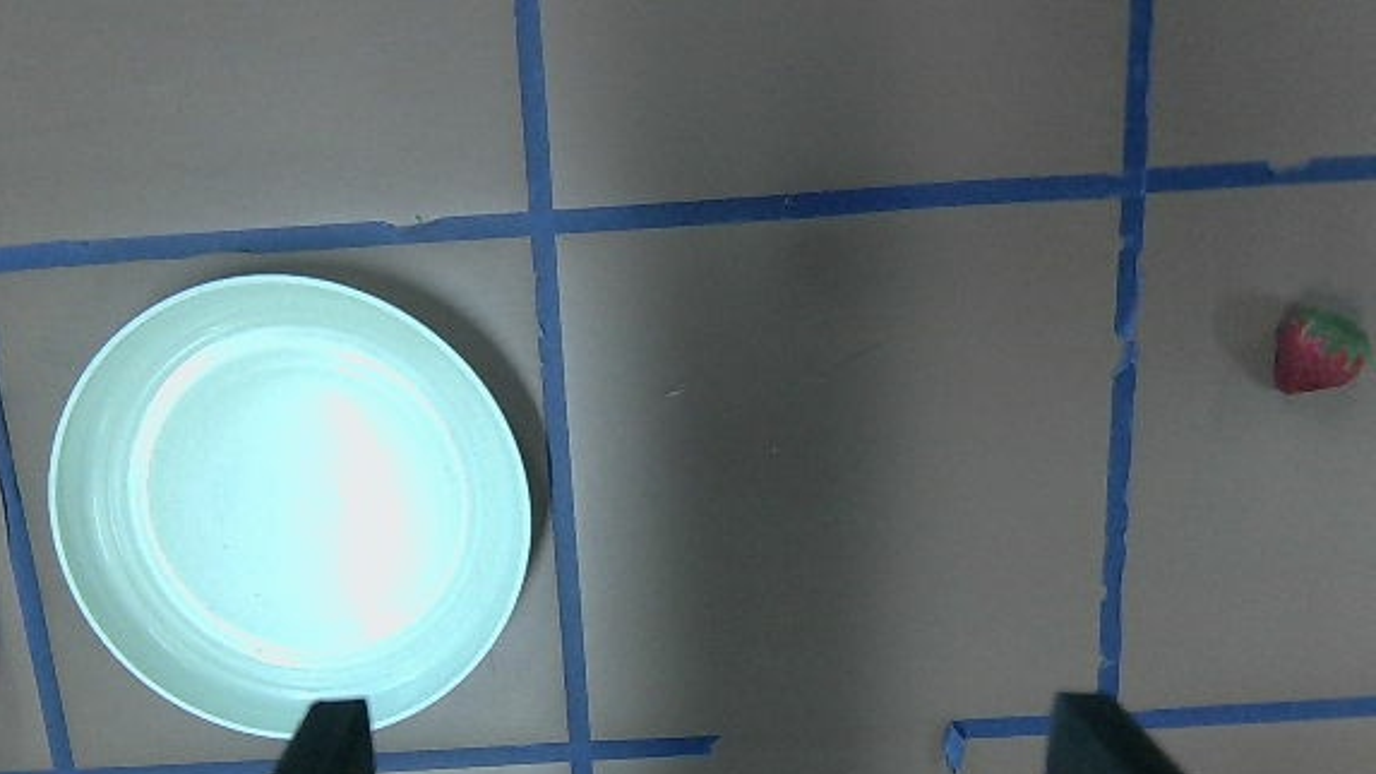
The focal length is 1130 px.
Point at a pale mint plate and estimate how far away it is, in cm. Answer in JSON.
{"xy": [289, 484], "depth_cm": 47.5}
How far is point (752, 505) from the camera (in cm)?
48.2
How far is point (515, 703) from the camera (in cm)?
50.6
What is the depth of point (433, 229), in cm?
45.3
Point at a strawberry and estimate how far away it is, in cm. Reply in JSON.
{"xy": [1319, 344], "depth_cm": 44.1}
